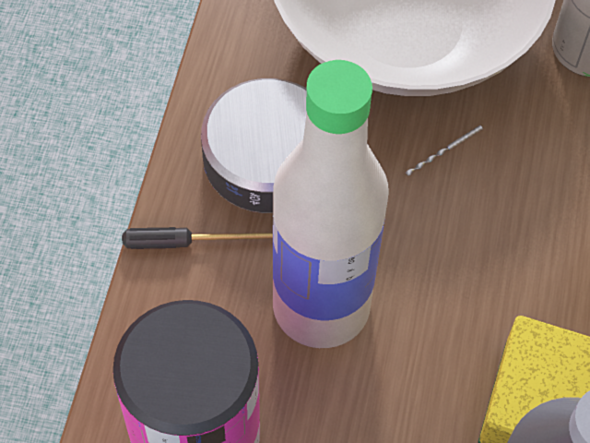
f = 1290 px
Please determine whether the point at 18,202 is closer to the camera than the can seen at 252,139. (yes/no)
no
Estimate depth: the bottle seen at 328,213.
around 25 in
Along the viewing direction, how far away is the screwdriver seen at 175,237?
around 31 in
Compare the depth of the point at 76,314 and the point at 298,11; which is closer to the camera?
the point at 298,11
